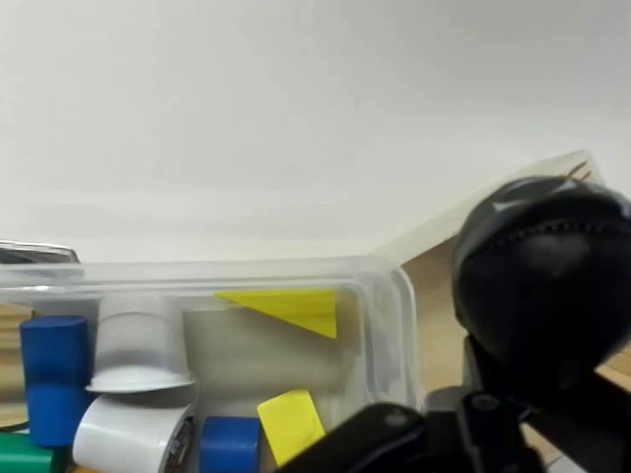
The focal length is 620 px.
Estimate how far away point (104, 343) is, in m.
0.29
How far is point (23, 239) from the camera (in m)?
0.32
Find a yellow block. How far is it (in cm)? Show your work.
Position in the image: (288, 413)
Edge pixels: (266, 436), (318, 415)
Span in pixels = sqrt((318 - 266)^2 + (436 - 415)^2) = 56 px
Physical span: about 3.0 cm
Distance = focal length * physical span / span in pixels = 620 * 3.0 / 56 = 33.2 cm
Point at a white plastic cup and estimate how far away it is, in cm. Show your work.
Position in the image: (141, 355)
Edge pixels: (140, 294), (140, 391)
Span in pixels = 391 - 294 = 97 px
Physical span: about 4.7 cm
Distance = focal length * physical span / span in pixels = 620 * 4.7 / 97 = 30.0 cm
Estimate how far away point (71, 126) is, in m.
0.31
